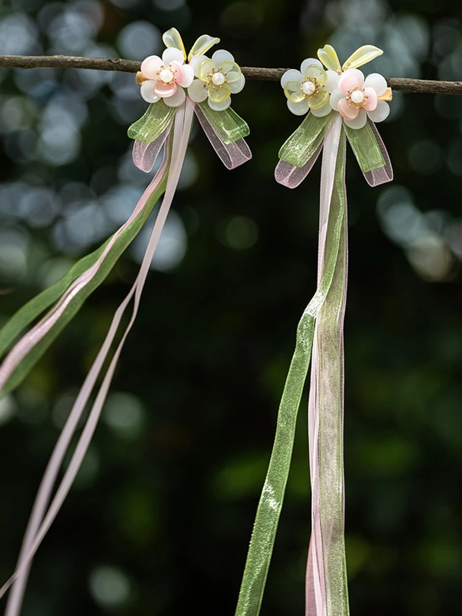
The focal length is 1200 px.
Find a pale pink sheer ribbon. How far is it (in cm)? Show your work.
Location: (223, 148)
Opposite edges: (194, 109), (243, 163)
Apparent size = √((243 − 194)² + (163 − 109)²) = 73 px
Actual size ≈ 3.3 cm
Distance from the camera = focal length × actual size ÷ apparent size = 1200 × 3.3 ÷ 73 = 54.2 cm
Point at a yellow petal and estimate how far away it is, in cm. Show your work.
Location: (361, 56)
Opposite edges: (342, 67), (378, 48)
Apparent size = √((378 − 342)² + (67 − 48)²) = 41 px
Actual size ≈ 1.9 cm
Distance from the camera = focal length × actual size ÷ apparent size = 1200 × 1.9 ÷ 41 = 55.6 cm
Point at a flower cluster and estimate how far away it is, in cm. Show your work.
Location: (339, 88)
Opposite edges: (281, 81), (390, 94)
Apparent size = √((390 − 281)² + (94 − 81)²) = 110 px
Actual size ≈ 5.0 cm
Distance from the camera = focal length × actual size ÷ apparent size = 1200 × 5.0 ÷ 110 = 54.5 cm
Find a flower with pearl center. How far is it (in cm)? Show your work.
Location: (215, 79)
Opposite edges: (209, 106), (224, 49)
Apparent size = √((224 − 209)² + (106 − 49)²) = 59 px
Actual size ≈ 2.6 cm
Distance from the camera = focal length × actual size ÷ apparent size = 1200 × 2.6 ÷ 59 = 52.9 cm
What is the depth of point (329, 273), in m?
0.534
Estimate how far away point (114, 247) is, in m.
0.539
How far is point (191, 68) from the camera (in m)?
0.536
